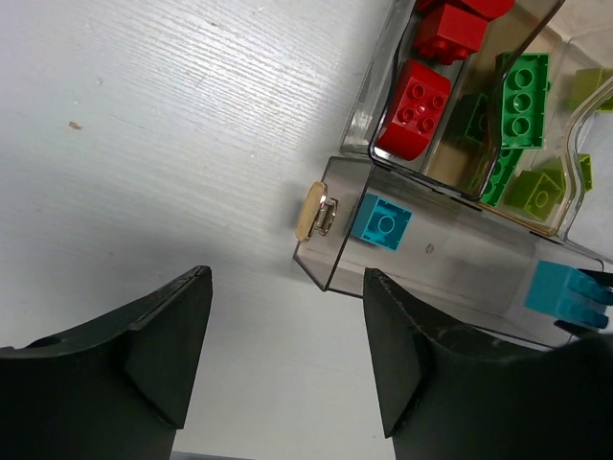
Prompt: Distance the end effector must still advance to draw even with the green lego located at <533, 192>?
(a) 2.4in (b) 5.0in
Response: (b)

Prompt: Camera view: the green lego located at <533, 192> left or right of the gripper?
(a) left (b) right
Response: (b)

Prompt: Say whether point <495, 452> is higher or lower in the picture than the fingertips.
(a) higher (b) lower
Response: (b)

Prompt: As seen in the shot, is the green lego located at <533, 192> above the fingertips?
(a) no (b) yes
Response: (b)

